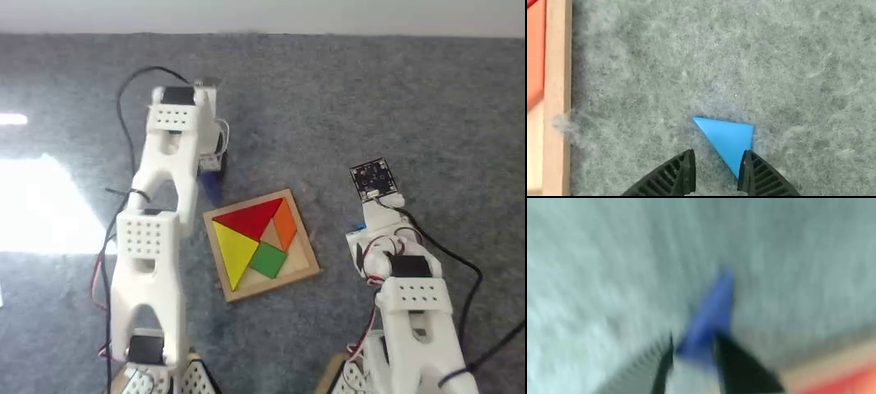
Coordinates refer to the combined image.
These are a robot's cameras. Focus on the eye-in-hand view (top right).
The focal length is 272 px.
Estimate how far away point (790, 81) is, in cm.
16.6
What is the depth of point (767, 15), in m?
0.168
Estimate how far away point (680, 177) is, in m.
0.114
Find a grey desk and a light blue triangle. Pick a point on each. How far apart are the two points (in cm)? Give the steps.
Grey desk: at (806, 44), depth ≈ 17.0 cm
Light blue triangle: at (728, 135), depth ≈ 15.0 cm
Gap in the image plane ≈ 7.5 cm
Depth gap = 17.0 - 15.0 = 2.0 cm
Distance = √(gap in the image plane² + depth gap²) = √(7.5² + 2.0²) = 7.8 cm
